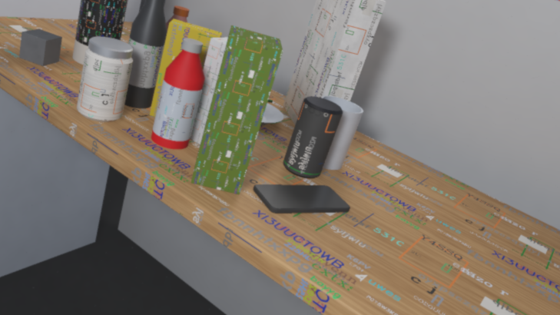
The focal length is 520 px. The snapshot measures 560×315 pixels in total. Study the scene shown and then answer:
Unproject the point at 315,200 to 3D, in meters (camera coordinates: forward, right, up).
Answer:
(0.771, 0.052, -0.064)

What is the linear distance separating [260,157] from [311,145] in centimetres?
9.9

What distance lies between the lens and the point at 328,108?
81.3 centimetres

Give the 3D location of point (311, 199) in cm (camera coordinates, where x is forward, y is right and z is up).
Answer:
(77.2, 4.6, -6.2)

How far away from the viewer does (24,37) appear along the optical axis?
3.105 ft

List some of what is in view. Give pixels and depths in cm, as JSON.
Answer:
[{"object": "box", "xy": [334, 44], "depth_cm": 94.8}, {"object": "cube", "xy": [40, 47], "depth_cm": 94.7}, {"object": "phone", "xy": [300, 199], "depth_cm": 76.2}, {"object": "bottle", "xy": [147, 44], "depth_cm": 86.5}]

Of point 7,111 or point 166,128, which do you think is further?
point 7,111

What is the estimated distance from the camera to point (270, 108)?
107.7 cm

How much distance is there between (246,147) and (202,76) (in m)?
0.149

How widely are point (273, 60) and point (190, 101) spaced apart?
179mm

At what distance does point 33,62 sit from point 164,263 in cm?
99.9

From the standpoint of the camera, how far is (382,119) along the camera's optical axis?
126.8cm

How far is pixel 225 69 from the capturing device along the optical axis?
0.660 m

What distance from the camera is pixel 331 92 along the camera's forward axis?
962 mm

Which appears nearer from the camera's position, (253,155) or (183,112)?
(183,112)

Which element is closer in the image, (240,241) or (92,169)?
(240,241)

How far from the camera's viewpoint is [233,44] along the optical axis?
2.124 feet

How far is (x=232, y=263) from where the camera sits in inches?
63.77
